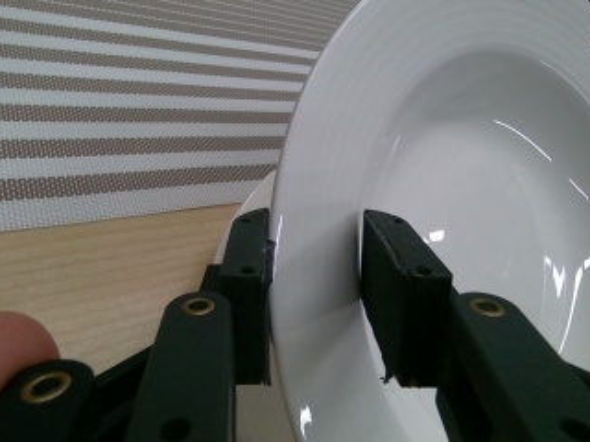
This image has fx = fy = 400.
The surface at (159, 201) is at a depth of 7.6 in.
Looking at the surface at (83, 142) and the surface at (113, 48), what sits nearer the lens is the surface at (83, 142).
The actual distance between the surface at (557, 251) and the surface at (384, 404) is close to 5.1 in.
Seen from the camera, the surface at (96, 273) lies at a depth of 6.3 in.
The camera is separated from the surface at (557, 251) by 7.1 in.
In this image, the depth of the surface at (384, 404) is roughly 3.8 in.
